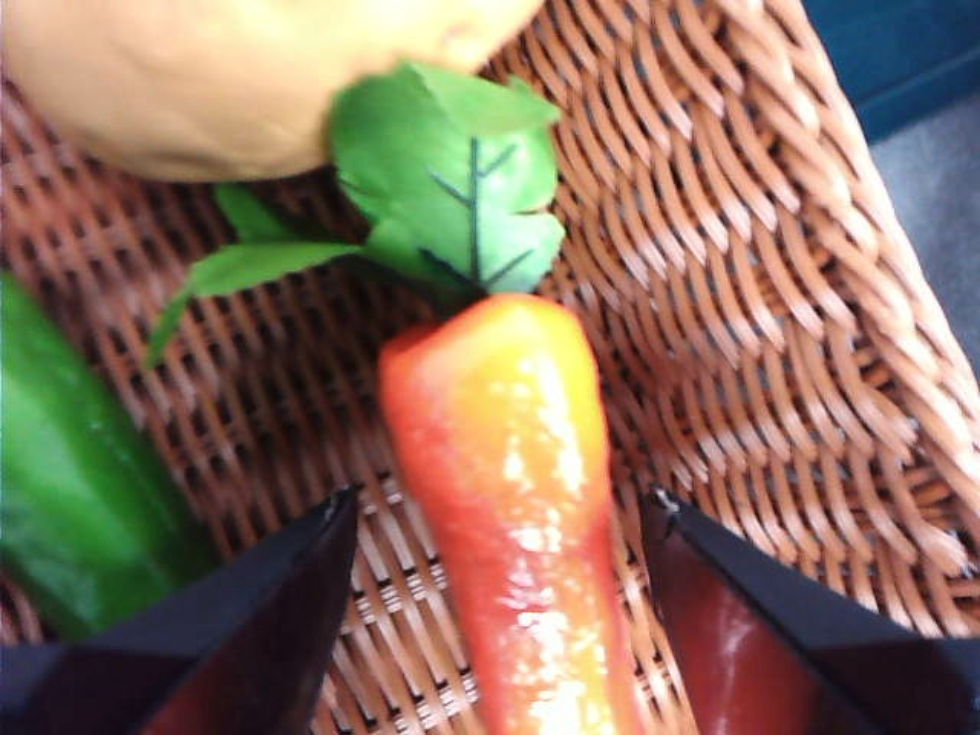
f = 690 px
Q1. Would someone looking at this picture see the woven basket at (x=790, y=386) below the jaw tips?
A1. nope

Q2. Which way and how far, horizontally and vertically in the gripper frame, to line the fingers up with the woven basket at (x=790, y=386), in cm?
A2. right: 5.7; up: 2.1

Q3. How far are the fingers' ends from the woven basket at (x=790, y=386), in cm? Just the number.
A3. 6.1

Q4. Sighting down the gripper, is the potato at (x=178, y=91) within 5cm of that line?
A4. nope

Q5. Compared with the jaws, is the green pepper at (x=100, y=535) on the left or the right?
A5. left

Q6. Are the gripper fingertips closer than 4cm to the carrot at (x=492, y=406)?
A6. yep

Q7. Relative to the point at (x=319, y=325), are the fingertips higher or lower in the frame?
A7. lower

